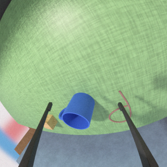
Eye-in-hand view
**Estimate the sideways and vertical offset of the cube from the gripper's line of sight. (in m)**
It needs 0.14 metres to the left and 0.23 metres down.

**The gripper should point straight at the mug. How far must it move in each in-plane direction, in m?**
0.01 metres to the left and 0.06 metres down.

**distance camera the cube
(in m)**
It's about 0.32 metres away.

**Tell me the distance from the viewpoint to the mug. (in m)**
It's 0.19 metres away.

